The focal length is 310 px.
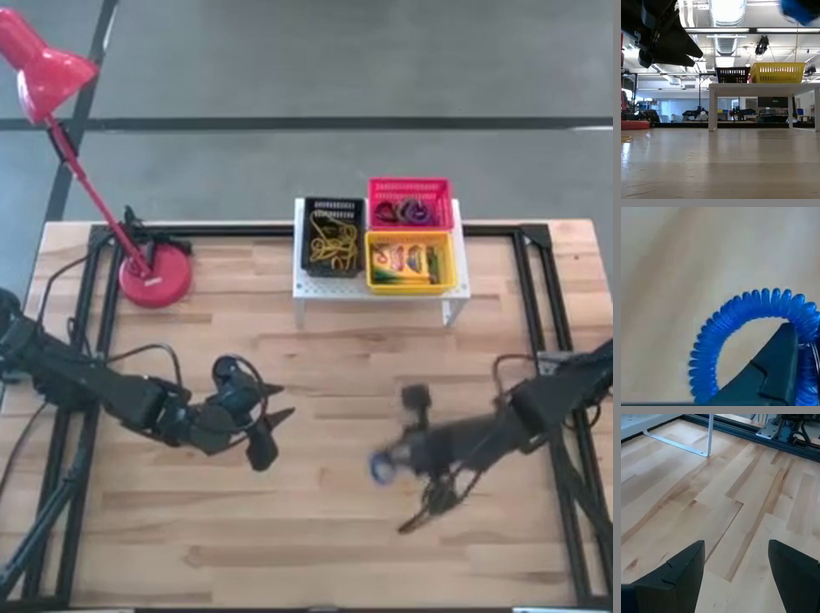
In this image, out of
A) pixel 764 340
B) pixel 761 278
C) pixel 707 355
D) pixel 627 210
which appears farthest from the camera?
pixel 627 210

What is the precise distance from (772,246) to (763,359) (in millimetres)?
284

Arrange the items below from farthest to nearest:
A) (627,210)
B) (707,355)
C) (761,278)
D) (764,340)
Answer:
(627,210) → (761,278) → (764,340) → (707,355)

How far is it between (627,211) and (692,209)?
0.071 meters

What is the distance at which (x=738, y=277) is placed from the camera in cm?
31.9

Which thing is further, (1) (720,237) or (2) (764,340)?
(1) (720,237)

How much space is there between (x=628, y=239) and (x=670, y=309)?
0.097m

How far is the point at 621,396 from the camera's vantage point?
0.839 ft

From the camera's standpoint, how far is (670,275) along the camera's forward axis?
0.317 meters

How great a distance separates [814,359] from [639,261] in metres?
0.261

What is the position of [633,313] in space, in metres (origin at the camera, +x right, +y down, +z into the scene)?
(-0.074, 0.005, 0.294)

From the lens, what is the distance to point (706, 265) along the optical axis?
1.068 feet

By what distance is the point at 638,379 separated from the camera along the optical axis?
10.33 inches

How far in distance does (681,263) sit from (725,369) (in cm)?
12.0

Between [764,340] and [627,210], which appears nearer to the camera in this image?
[764,340]

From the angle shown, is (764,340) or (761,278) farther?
(761,278)

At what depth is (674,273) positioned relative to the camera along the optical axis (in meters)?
0.319

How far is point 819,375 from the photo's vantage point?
0.305 feet

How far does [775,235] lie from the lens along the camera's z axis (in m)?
0.354

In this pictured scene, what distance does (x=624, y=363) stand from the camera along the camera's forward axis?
0.269 meters

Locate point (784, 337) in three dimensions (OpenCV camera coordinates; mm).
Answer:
(19, 9, 90)

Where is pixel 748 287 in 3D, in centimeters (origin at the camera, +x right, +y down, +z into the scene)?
(2.8, -1.9, 31.2)

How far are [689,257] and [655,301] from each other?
6.0cm
